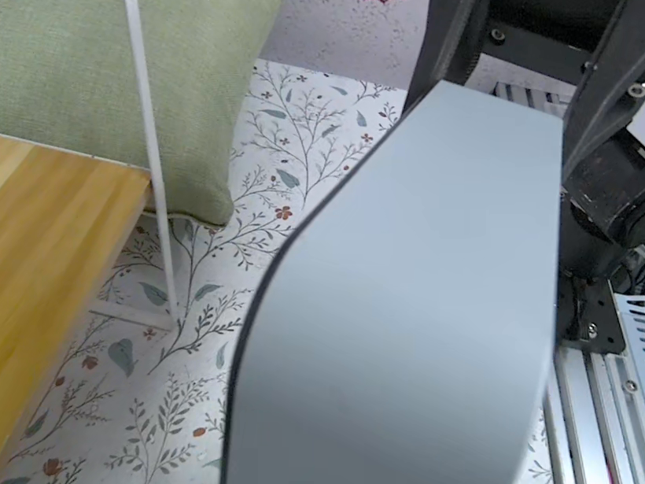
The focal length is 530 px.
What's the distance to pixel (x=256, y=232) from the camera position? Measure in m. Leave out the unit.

0.520

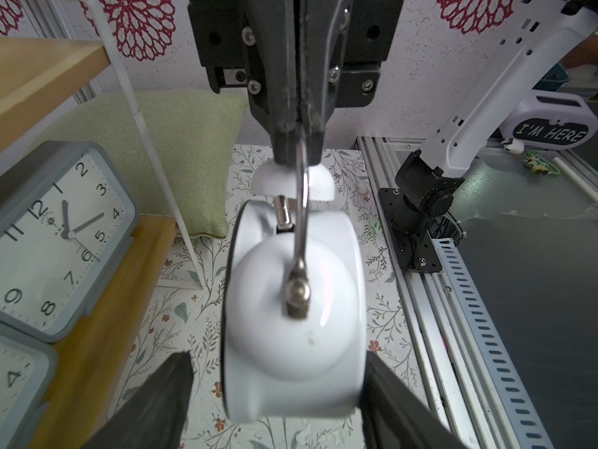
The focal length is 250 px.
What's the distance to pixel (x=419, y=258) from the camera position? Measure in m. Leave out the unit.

0.461

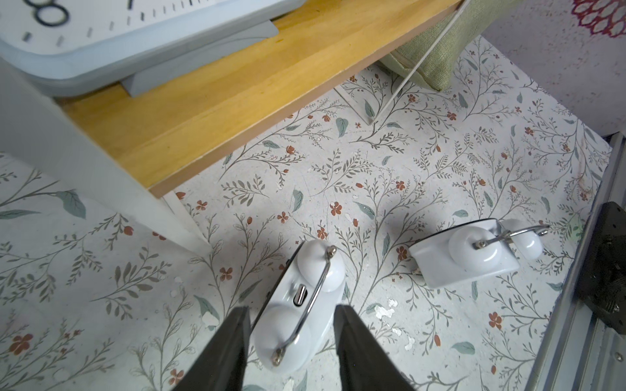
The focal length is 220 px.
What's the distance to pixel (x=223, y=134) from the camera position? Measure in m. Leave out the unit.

0.095

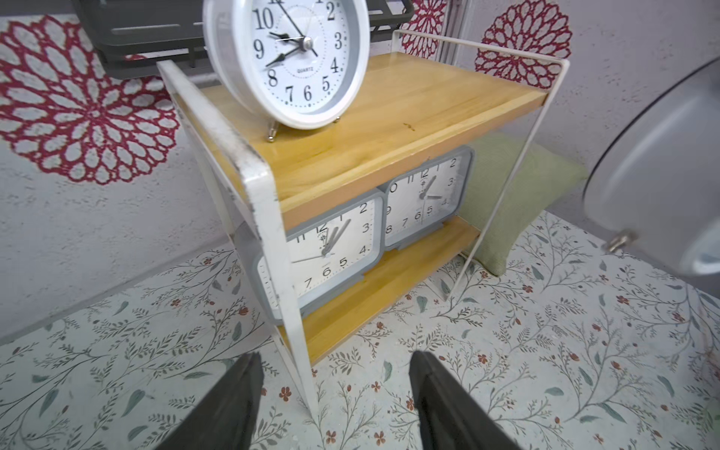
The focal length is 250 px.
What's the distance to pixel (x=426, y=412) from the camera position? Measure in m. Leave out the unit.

0.081

